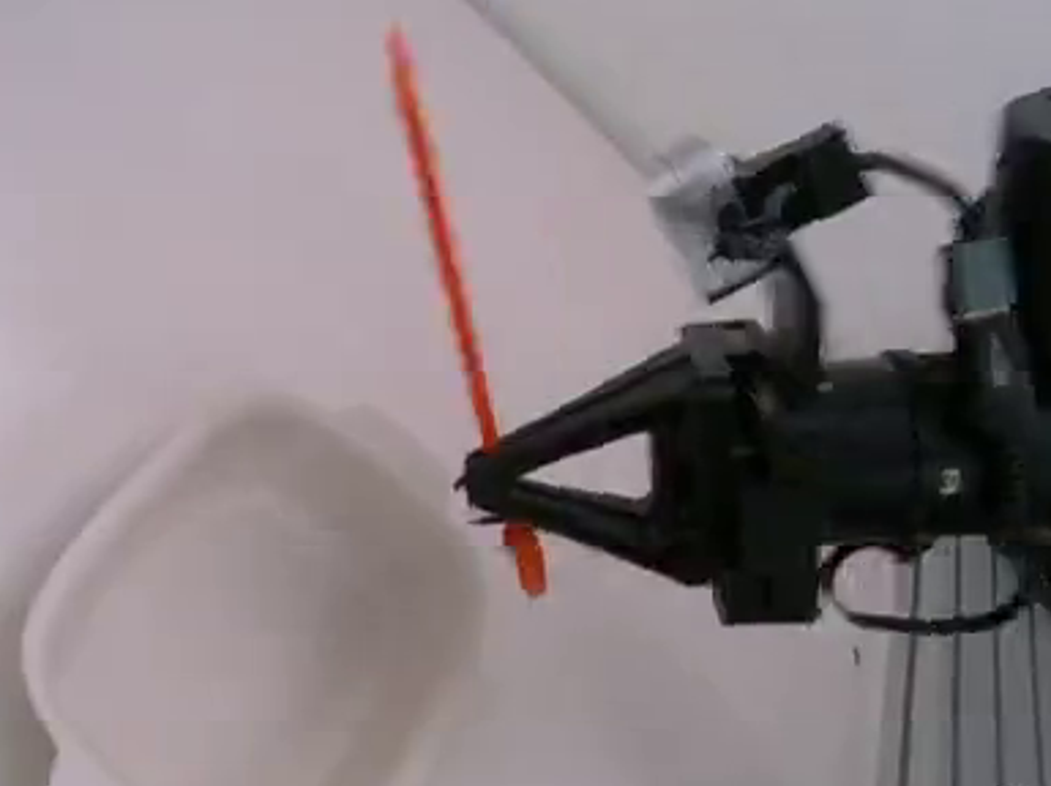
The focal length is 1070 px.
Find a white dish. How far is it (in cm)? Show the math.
Location: (249, 642)
Edges: (82, 530), (416, 780)
Apparent size = sqrt((416 - 82)^2 + (780 - 530)^2) = 417 px
Physical size: about 14.9 cm
Distance from the camera = focal length * physical size / apparent size = 1070 * 14.9 / 417 = 38.2 cm
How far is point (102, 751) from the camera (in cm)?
36.2
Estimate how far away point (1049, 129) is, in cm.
27.5
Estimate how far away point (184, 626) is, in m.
0.409
